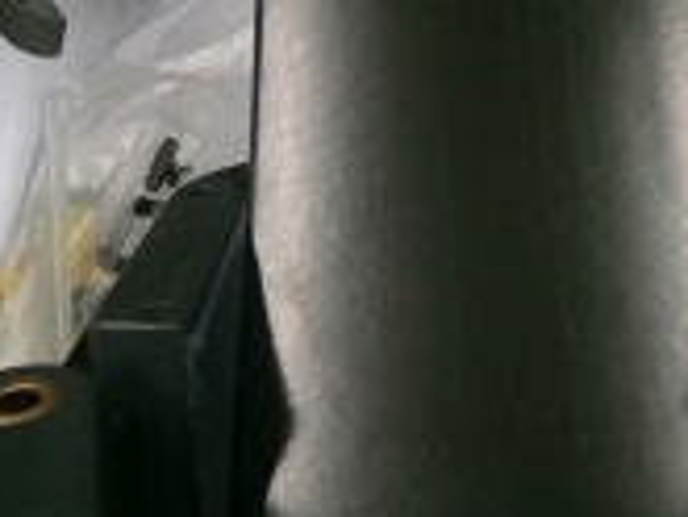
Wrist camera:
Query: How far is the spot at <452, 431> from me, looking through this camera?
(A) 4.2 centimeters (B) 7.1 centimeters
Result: B
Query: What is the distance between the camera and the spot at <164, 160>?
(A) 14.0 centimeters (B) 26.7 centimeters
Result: B
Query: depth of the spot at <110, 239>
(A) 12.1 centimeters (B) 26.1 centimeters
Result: B
